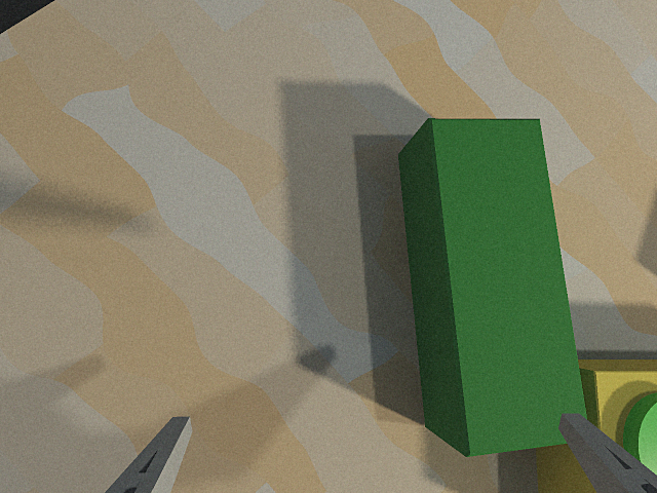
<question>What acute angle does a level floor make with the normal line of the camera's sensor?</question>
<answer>78 degrees</answer>
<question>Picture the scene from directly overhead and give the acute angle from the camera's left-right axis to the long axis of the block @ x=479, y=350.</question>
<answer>86 degrees</answer>
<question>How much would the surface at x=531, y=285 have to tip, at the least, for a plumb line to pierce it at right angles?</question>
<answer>0 degrees</answer>
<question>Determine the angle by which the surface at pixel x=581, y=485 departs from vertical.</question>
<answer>0 degrees</answer>
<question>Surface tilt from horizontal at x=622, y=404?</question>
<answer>0 degrees</answer>
